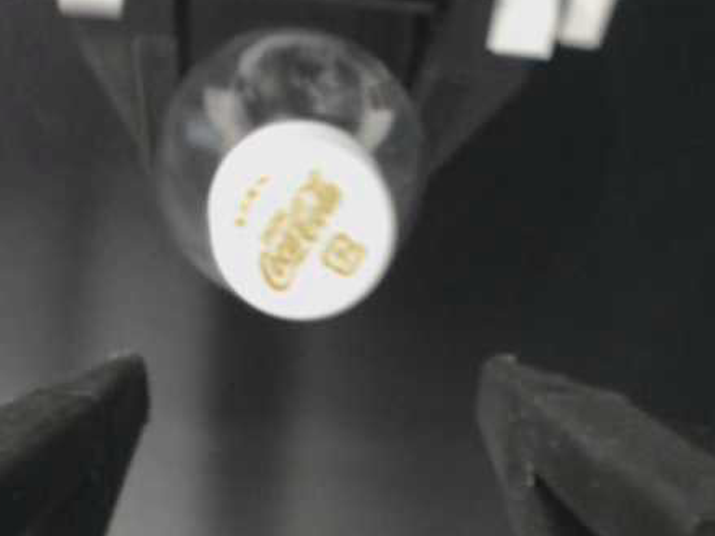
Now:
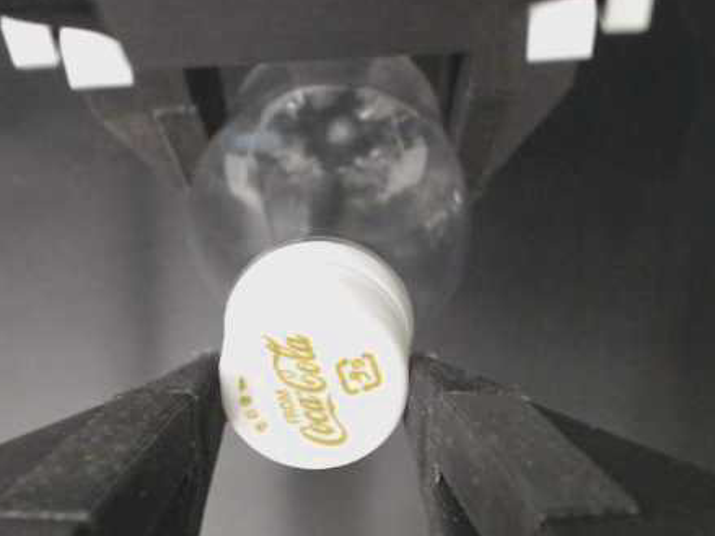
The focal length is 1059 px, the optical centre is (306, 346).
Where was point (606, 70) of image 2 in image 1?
[538, 111]
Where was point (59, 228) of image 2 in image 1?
[7, 197]
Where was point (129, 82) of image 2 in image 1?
[118, 11]
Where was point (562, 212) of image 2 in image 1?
[487, 238]
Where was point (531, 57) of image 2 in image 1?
[490, 47]
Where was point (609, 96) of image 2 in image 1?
[539, 135]
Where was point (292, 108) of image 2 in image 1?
[278, 42]
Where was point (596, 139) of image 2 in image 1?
[524, 173]
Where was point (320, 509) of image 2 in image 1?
[226, 513]
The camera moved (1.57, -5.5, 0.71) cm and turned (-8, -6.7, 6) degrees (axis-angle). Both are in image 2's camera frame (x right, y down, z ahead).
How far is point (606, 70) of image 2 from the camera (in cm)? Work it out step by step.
Same point in image 1: (538, 111)
Lens distortion: small
With the camera's turn undone = (538, 111) rotated by (8, 6.7, -6) degrees = (649, -93)
Shift in y = -93 − 70 = -163 px
Pixels from centre = -93 − 346 = -439 px
Depth = (focal length × move down − pixels from centre × move ahead) ÷ shift = (1059 × (-5.5) − (-439) × 0.71) ÷ (-163) = (-5824.5 − (-311.69)) ÷ (-163) = -5512.81 ÷ (-163) = 33.8 cm
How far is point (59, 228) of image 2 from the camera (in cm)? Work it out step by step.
Same point in image 1: (7, 197)
Lens distortion: small
With the camera's turn undone = (7, 197) rotated by (8, 6.7, -6) degrees = (109, 75)
Shift in y = 75 − 228 = -153 px
Pixels from centre = 75 − 346 = -271 px
Depth = (focal length × move down − pixels from centre × move ahead) ÷ shift = (1059 × (-5.5) − (-271) × 0.71) ÷ (-153) = (-5824.5 − (-192.41)) ÷ (-153) = -5632.09 ÷ (-153) = 36.8 cm
